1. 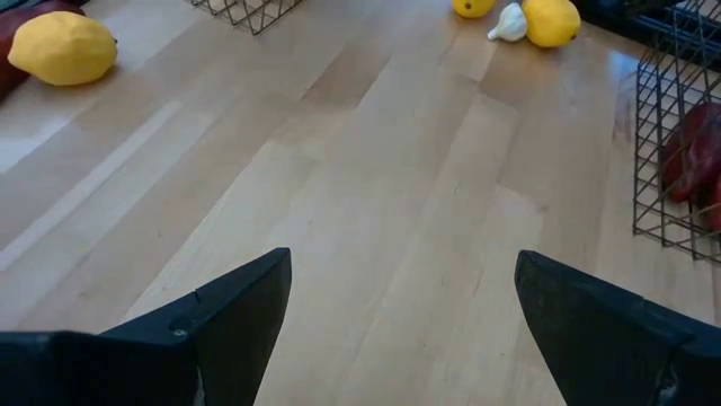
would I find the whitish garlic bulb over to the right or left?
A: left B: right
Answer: B: right
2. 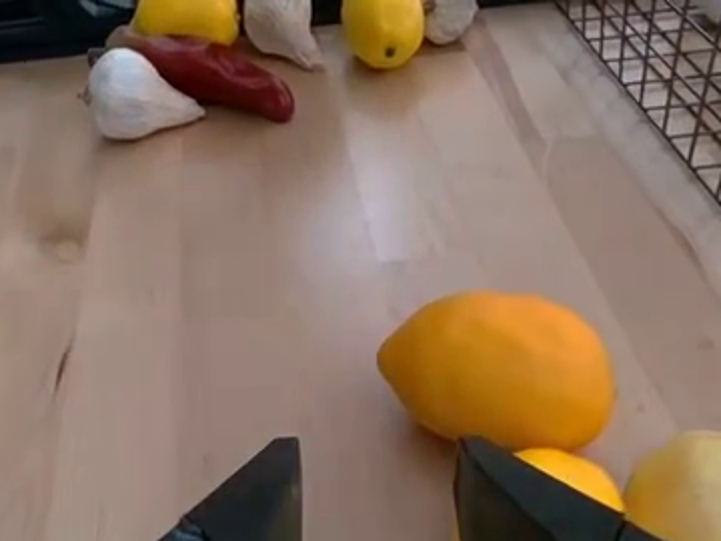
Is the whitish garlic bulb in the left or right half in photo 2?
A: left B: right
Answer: A: left
